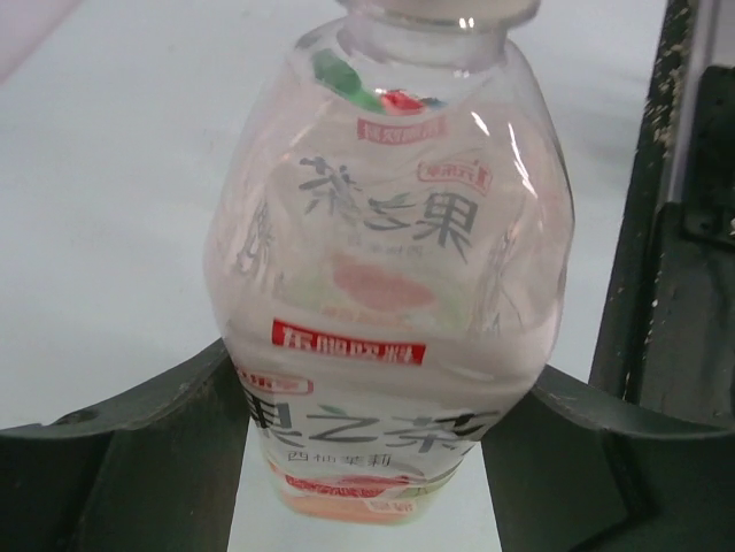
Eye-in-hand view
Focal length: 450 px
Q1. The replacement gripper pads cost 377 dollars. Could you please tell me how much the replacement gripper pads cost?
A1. 377 dollars

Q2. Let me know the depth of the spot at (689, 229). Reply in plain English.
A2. I'd estimate 361 mm.

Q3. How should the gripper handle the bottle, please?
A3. Gently, without squeezing too hard.

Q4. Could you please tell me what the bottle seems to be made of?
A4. The bottle seems to be made of clear plastic.

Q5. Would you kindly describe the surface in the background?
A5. It is a plain, smooth, pale whitish-grey surface.

